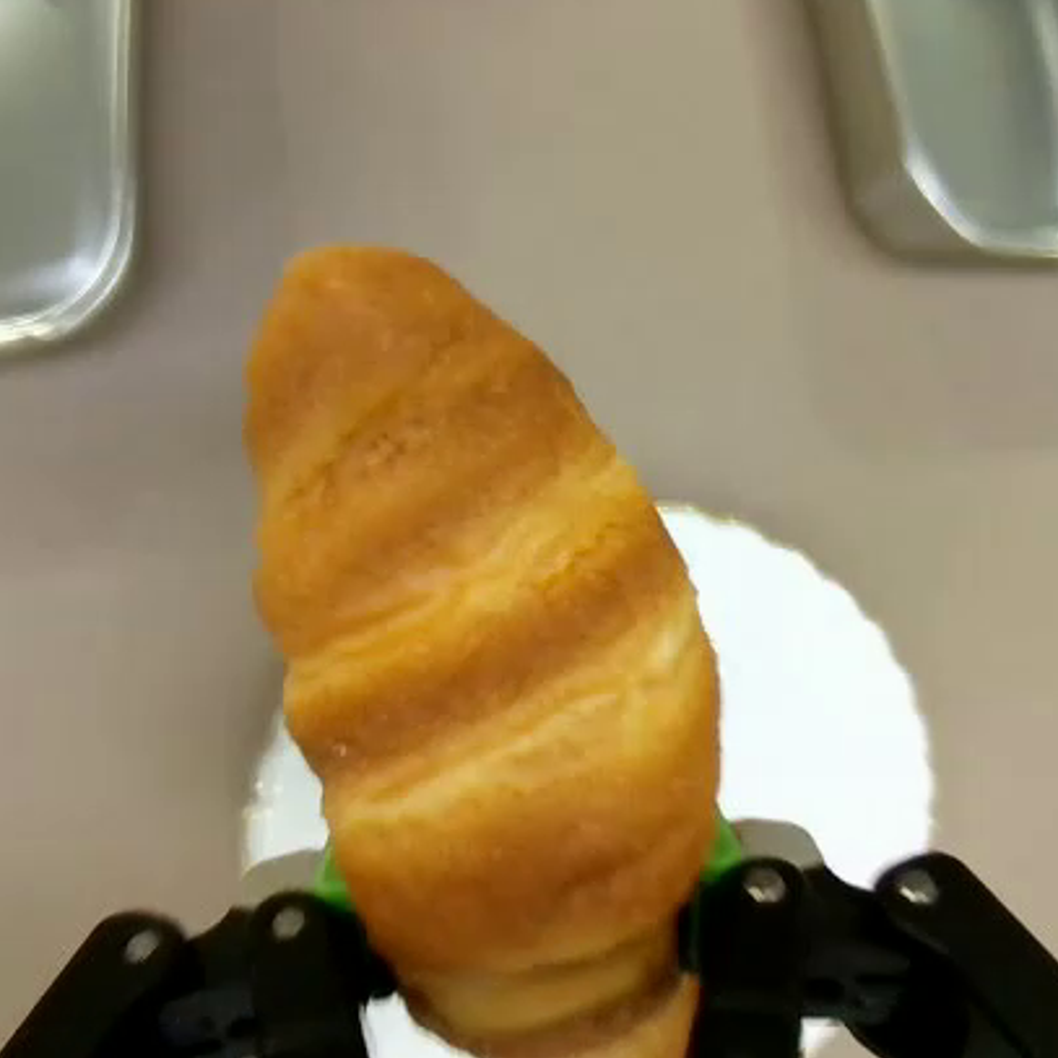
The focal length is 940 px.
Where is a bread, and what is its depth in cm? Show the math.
Pixel: (477, 596)
Edge pixels: (287, 719), (698, 614)
Apparent size = sqrt((698 - 287)**2 + (719 - 614)**2) = 424 px
True size ~ 4.9 cm
Depth = focal length * true size / apparent size = 940 * 4.9 / 424 = 10.9 cm
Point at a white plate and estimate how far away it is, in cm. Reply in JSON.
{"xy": [822, 726], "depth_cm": 28.5}
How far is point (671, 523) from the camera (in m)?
0.271
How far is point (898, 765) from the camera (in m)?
0.287
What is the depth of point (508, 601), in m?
0.101
